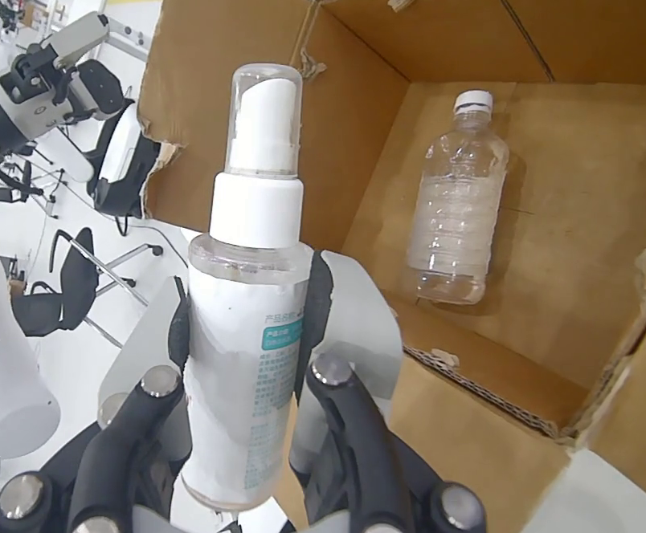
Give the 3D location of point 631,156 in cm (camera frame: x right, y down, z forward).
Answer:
(22.4, -8.0, 31.3)

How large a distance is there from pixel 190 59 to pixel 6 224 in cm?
540.5

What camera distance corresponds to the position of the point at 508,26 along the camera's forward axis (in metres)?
0.31

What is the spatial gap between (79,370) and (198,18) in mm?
3169

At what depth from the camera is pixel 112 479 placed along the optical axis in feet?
0.19

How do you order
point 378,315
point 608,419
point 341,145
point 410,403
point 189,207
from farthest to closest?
point 341,145, point 189,207, point 410,403, point 608,419, point 378,315

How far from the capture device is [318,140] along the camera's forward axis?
1.304ft

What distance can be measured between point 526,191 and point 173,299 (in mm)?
334

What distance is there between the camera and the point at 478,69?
1.253ft

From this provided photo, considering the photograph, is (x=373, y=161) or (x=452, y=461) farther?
(x=373, y=161)

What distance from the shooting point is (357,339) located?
9.9cm

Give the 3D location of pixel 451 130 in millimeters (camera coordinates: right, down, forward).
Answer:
(123, -133, 410)

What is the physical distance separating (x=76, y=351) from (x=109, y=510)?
3.46m

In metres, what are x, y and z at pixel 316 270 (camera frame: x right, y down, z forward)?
(-0.003, 0.002, 0.125)

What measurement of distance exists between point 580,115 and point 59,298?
6.668 feet

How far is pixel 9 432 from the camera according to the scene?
373mm

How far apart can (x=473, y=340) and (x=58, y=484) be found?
303mm

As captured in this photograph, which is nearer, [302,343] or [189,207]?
[302,343]

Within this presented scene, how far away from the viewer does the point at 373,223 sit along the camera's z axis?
1.488 feet

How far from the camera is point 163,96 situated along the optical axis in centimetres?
30.3

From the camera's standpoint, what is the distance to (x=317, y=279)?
0.12 meters

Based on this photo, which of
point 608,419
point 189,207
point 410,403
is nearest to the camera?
point 608,419

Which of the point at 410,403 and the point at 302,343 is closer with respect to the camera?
the point at 302,343
